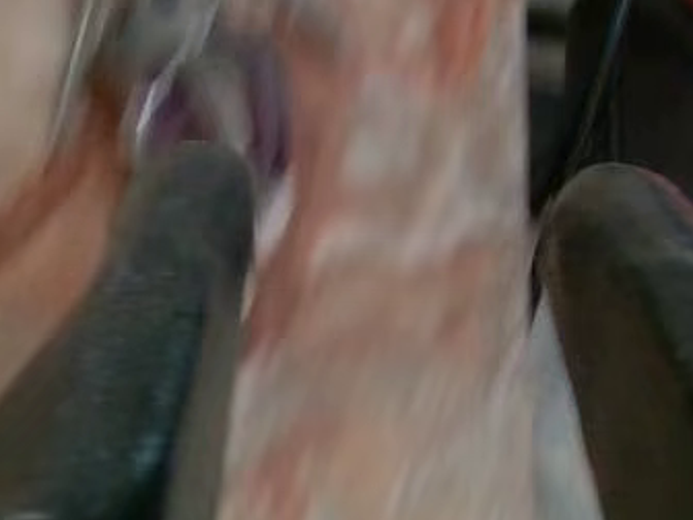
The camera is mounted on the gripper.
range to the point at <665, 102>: 92.5 centimeters.
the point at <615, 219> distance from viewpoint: 8.8 centimeters.
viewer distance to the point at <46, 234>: 15.9 centimeters.
